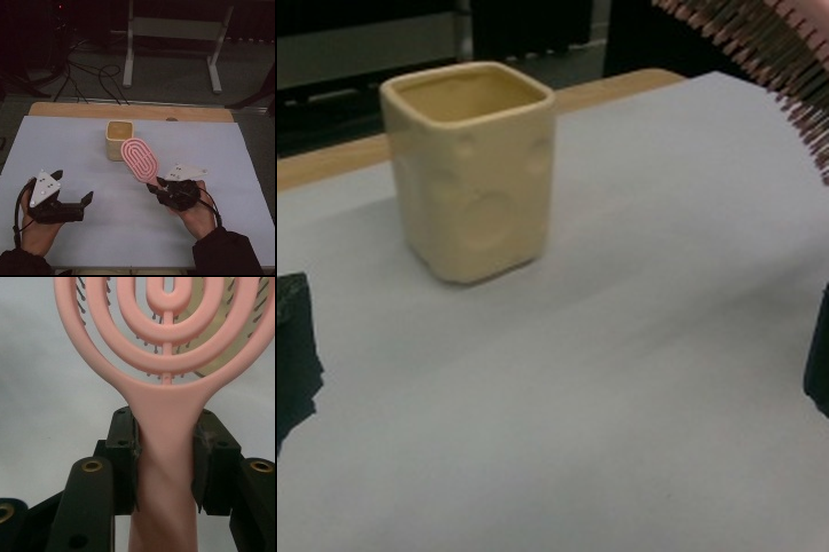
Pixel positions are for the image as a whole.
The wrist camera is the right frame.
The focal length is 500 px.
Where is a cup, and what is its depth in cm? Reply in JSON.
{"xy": [471, 166], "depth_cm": 26.0}
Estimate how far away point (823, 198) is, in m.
0.41
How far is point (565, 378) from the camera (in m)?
0.27
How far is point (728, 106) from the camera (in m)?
0.55
